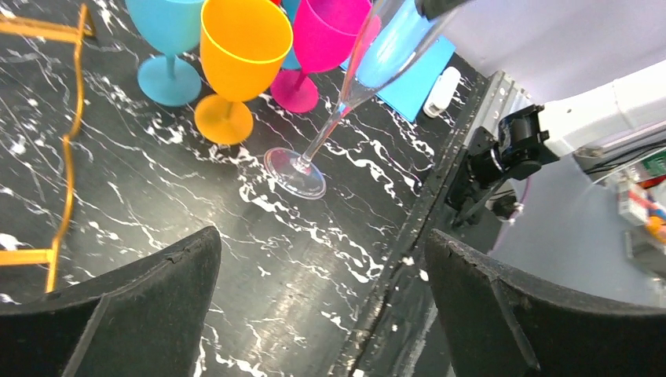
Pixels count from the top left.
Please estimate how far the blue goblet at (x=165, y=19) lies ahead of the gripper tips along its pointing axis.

Roughly 9 inches ahead of the tips.

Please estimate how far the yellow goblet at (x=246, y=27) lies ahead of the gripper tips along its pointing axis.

Roughly 11 inches ahead of the tips.

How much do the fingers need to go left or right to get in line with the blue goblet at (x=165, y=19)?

Estimate: 6 inches to the left.

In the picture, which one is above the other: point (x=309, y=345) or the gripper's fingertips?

In the picture, the gripper's fingertips are above point (x=309, y=345).

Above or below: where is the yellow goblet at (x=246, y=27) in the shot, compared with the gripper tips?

The yellow goblet at (x=246, y=27) appears above the gripper tips in the shot.

